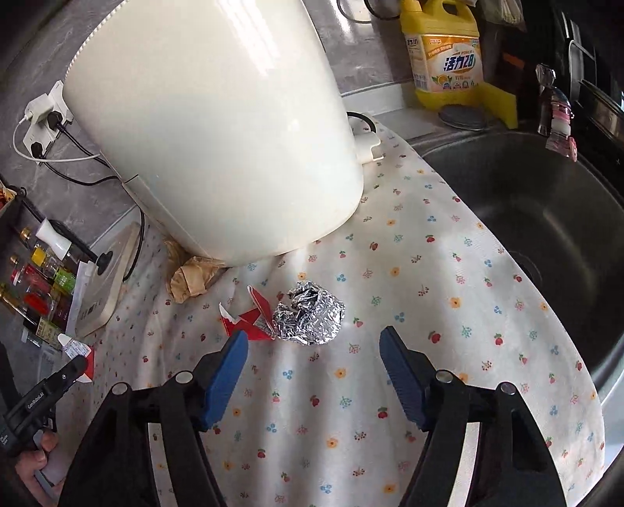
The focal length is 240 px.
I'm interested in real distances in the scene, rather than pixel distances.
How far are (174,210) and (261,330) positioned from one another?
0.380 ft

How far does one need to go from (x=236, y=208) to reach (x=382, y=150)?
0.615 feet

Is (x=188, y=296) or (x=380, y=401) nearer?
(x=380, y=401)

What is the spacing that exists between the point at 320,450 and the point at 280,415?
37 mm

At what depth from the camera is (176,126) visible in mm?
108

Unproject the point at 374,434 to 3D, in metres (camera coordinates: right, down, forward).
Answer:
(0.038, 0.102, 0.117)

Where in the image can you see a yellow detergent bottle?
[445,55]

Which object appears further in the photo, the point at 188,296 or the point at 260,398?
the point at 188,296

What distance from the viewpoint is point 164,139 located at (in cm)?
11.2

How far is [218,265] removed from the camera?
8.38 inches

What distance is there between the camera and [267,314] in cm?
18.1

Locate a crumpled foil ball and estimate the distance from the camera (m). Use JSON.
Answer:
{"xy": [310, 318], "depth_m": 0.140}

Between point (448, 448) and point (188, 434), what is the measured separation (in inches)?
2.70

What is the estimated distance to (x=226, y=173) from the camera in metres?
0.14

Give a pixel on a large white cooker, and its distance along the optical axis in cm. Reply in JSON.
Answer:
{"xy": [218, 129], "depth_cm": 11.8}

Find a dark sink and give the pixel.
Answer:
(527, 218)

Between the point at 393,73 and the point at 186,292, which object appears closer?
the point at 186,292

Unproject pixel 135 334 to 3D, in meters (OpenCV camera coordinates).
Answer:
(-0.225, 0.085, 0.237)

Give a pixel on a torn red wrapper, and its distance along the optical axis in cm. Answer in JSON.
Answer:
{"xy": [254, 318], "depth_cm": 19.1}

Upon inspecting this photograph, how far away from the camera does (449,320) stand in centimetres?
12.5

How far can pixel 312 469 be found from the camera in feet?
0.37

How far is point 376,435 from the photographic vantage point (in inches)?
4.58
